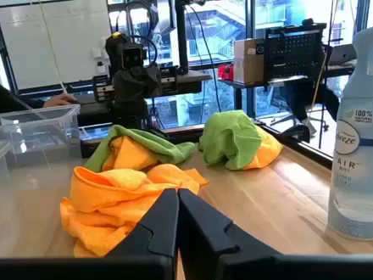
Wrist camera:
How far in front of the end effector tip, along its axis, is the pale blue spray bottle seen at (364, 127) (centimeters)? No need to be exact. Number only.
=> 19
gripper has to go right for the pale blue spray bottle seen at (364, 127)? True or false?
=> true
